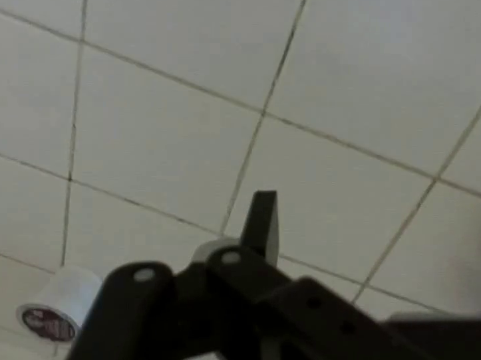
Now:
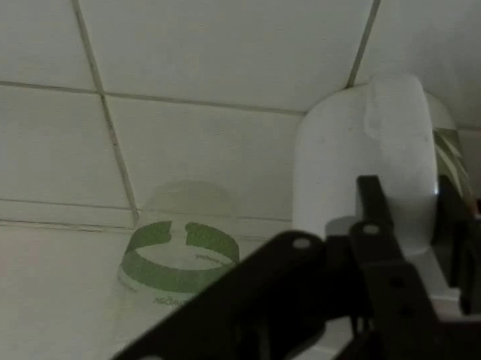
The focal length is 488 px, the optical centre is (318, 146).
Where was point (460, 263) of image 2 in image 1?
on the gripper
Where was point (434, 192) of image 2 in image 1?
on the gripper
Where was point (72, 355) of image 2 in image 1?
out of view
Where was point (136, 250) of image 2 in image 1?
out of view
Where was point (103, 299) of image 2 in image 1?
out of view
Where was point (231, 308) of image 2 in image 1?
on the gripper
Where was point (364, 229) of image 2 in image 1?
on the gripper
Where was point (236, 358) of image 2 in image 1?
on the gripper
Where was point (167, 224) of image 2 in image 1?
out of view
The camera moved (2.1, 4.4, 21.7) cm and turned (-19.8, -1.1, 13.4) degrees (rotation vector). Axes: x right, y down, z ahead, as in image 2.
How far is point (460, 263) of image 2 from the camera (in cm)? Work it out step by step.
Same point in image 1: it moves with the camera, so can't triangulate
Estimated depth ~ 13.3 cm
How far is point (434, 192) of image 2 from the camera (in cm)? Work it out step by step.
Same point in image 1: it moves with the camera, so can't triangulate
Estimated depth ~ 15.4 cm
